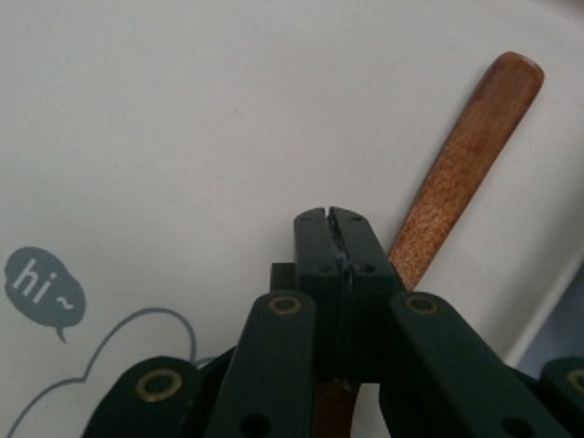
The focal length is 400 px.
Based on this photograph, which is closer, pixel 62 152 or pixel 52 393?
pixel 52 393

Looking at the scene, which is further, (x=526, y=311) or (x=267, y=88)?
(x=267, y=88)

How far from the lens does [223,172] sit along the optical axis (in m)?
0.128

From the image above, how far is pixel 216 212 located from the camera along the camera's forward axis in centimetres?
12.4

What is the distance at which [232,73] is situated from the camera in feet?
0.451

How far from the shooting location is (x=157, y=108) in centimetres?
13.7

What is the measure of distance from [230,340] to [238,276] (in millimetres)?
18

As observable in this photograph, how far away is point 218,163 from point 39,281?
67 mm

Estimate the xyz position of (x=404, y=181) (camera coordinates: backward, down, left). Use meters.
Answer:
(-0.121, -0.011, -0.034)

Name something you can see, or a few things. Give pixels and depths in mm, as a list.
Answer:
- wooden spoon [464,156]: 116 mm

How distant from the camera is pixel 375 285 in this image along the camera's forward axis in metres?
0.074

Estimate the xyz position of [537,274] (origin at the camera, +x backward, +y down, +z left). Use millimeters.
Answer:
(-109, 15, -68)

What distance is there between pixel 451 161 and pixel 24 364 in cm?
14.0

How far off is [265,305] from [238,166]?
0.223 ft

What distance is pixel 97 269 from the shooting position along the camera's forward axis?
123 mm

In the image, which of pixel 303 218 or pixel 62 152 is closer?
pixel 303 218

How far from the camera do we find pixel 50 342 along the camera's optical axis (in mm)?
119

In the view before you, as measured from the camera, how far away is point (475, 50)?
0.131 m
